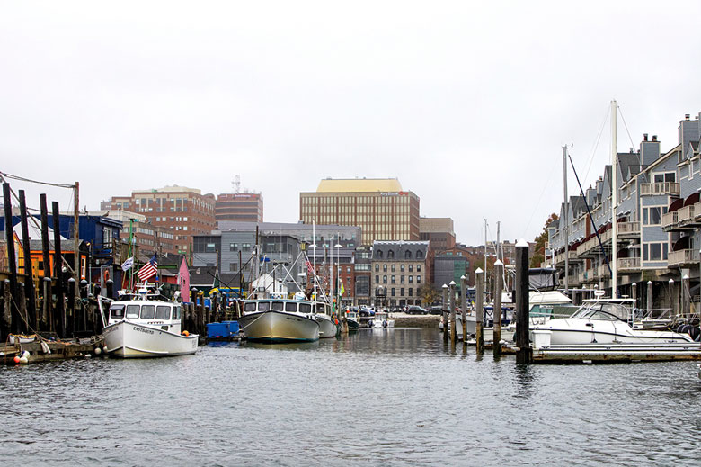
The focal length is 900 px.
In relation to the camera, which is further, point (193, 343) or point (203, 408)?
point (193, 343)

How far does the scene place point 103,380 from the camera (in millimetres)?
37500

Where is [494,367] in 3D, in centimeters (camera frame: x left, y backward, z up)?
(-718, -4456, -666)

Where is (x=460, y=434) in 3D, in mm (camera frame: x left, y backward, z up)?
(-3041, -24734, -5537)

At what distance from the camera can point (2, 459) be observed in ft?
68.8

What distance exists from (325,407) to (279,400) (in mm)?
2391

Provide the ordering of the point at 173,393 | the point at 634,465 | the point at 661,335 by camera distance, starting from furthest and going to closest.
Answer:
1. the point at 661,335
2. the point at 173,393
3. the point at 634,465

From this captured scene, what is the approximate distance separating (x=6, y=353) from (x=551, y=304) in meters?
36.8

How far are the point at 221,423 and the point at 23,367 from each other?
1884cm

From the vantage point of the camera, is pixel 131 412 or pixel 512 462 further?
pixel 131 412

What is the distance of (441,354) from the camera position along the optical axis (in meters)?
57.3

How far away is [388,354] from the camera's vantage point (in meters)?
58.1

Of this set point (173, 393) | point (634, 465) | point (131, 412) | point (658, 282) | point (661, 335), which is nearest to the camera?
point (634, 465)

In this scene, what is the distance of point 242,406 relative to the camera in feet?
99.1

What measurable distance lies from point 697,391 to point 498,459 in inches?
591

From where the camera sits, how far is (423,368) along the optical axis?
45562mm

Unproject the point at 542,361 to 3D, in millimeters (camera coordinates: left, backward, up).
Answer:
(-9430, -44000, -6272)

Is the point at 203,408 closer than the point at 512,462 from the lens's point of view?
No

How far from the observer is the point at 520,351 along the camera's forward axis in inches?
1720

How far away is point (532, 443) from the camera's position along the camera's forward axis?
919 inches

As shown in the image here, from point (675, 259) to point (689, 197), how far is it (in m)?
5.09

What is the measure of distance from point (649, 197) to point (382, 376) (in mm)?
43994

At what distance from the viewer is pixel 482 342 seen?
2163 inches
